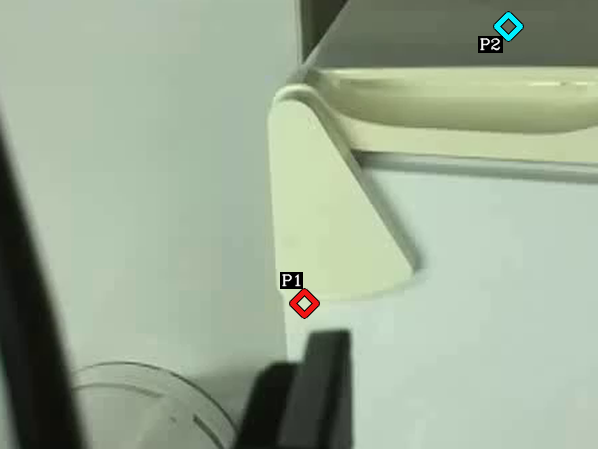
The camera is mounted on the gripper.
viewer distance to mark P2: 52 cm.
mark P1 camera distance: 52 cm.
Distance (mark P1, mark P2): 18 cm.
